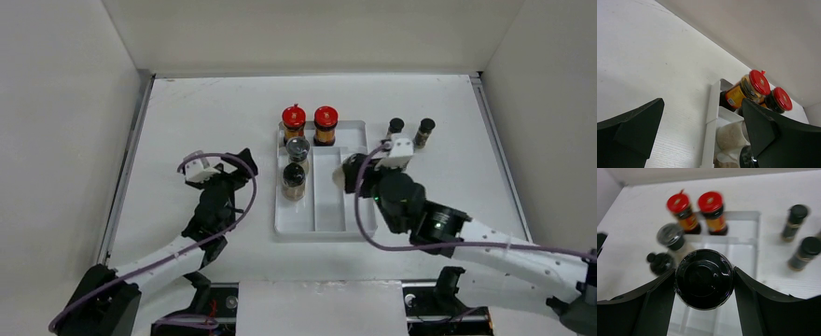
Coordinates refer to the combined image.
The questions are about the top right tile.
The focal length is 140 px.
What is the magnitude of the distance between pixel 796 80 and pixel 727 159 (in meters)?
0.612

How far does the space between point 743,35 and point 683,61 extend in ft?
0.962

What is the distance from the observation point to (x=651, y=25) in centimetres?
39.3

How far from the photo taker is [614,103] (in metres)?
0.237

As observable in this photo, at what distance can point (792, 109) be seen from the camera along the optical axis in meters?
0.696

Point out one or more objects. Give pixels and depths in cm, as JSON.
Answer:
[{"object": "red-capped bottles", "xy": [756, 85], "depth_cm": 28.9}, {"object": "tray wall", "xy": [710, 117], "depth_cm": 32.3}]

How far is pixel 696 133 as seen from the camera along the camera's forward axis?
30.2cm

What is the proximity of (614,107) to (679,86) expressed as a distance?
0.475ft

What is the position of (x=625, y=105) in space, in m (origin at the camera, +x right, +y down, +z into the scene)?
(-0.147, 0.036, 0.247)

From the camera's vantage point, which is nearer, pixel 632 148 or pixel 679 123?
pixel 632 148

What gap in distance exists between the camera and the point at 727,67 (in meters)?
0.523

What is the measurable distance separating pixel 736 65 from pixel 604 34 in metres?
0.446

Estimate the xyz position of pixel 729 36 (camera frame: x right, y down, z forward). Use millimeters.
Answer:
(96, -203, 559)

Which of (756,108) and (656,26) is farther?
(656,26)

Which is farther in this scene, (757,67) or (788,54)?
(757,67)

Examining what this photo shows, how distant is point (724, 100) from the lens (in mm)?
354

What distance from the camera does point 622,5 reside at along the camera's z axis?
36.7 cm

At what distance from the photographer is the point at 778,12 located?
0.465 meters
